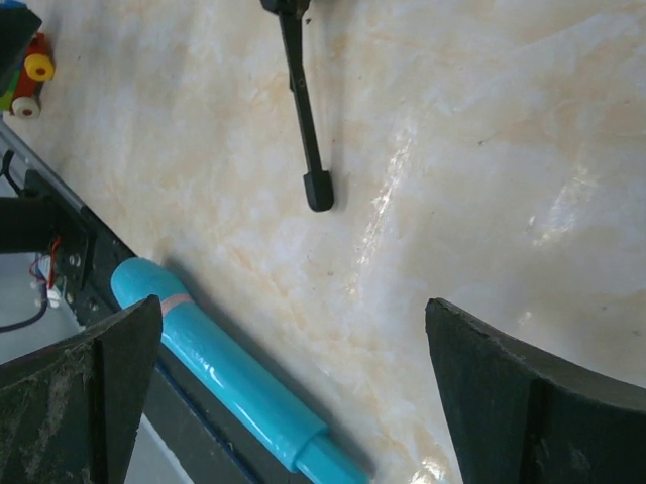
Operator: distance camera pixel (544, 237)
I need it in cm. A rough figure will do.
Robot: Around 18 cm.
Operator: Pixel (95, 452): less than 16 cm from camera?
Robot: Yes.
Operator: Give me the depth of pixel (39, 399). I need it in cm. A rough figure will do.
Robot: Around 8 cm.
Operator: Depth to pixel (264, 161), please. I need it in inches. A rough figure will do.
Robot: Around 11 in.
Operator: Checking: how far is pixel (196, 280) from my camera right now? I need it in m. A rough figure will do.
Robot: Around 0.33 m.
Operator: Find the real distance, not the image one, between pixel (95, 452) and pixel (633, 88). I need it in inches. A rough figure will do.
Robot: Around 8 in.
